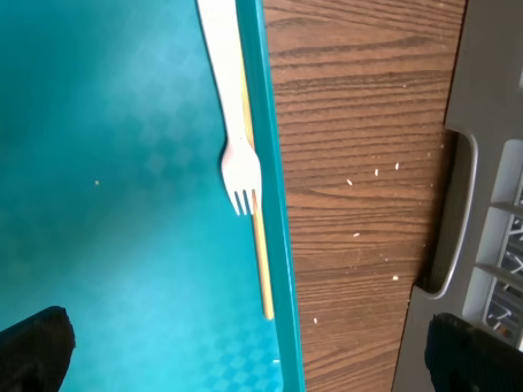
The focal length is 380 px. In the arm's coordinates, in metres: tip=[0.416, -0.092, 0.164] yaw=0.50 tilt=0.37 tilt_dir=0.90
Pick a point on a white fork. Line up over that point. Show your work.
White fork: at (240, 164)
Going straight down, the gripper lands at: (164, 171)
Gap right in the image ≈ 0.048 m
Gap up in the image ≈ 0.004 m
Image right, in the arm's axes = (cos(yaw), sin(yaw)) = (cos(0.50), sin(0.50)) = (0.878, 0.479)
Image up, in the arm's axes = (-sin(yaw), cos(yaw)) = (-0.479, 0.878)
Move = gap right · image right + gap up · image up = 0.048 · (0.878, 0.479) + 0.004 · (-0.479, 0.878) = (0.040, 0.027) m
New position = tip + move = (0.416, -0.092) + (0.040, 0.027) = (0.456, -0.065) m
Length of the move = √(0.040² + 0.027²) = 0.048 m
Lined up before moving (within 0.02 m)? 0.048 ≥ 0.02, so no
